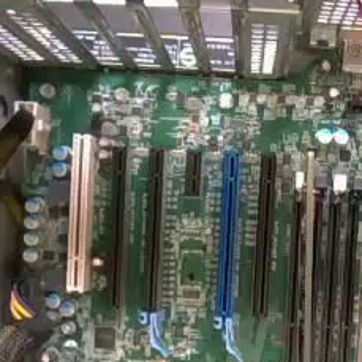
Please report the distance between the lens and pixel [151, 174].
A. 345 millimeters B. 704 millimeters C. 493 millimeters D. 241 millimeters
A. 345 millimeters
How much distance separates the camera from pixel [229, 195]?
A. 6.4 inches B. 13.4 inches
B. 13.4 inches
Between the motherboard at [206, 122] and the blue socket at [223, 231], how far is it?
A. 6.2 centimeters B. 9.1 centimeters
A. 6.2 centimeters
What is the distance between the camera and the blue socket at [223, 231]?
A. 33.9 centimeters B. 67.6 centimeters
A. 33.9 centimeters
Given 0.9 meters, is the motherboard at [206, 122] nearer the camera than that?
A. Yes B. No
A. Yes
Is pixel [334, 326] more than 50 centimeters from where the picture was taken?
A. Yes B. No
B. No
